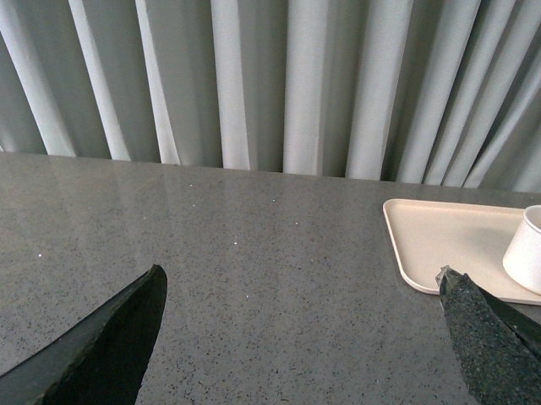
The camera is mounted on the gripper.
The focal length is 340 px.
How far does the camera sit from pixel (363, 215)? Answer in cm. Reply in plain English.
Looks like 56.3 cm.
Distance of pixel (465, 35) from the lens? Answer in cm. Reply in plain English.
About 50.2 cm.
Give the depth of pixel (533, 63) relative to the camera. Answer in cm. Reply in plain English.
Roughly 53.2 cm.
how far is it pixel (533, 63) to pixel (495, 242)
Answer in cm. Reply in plain English.
I'd say 29.4 cm.
How much distance separates the camera from pixel (495, 242)? Answer in cm. Reply in plain English.
I'd estimate 50.6 cm.
Can you tell how far pixel (261, 362) is from the camera? Answer in cm. Reply in plain English.
Approximately 33.1 cm.
Camera distance of pixel (235, 40)? Answer in cm. Reply in plain English.
55.0 cm or so.
